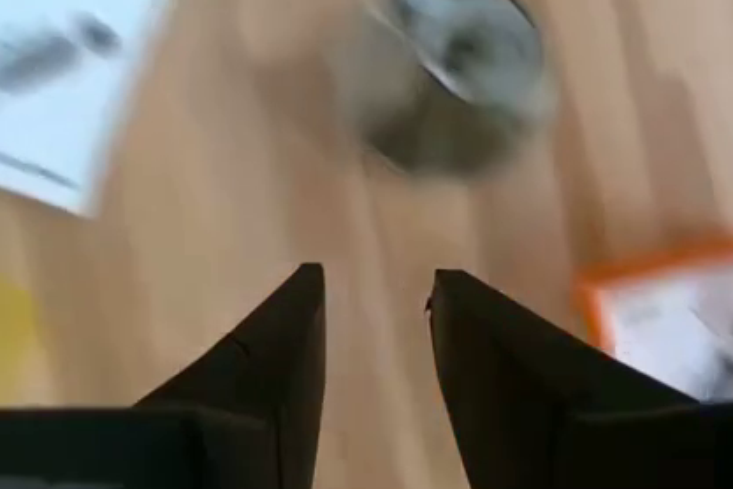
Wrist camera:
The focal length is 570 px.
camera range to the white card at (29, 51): 261 mm
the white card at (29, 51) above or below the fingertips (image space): above
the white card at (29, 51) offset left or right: left 151 mm
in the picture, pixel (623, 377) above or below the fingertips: below
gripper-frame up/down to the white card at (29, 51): up 22 mm
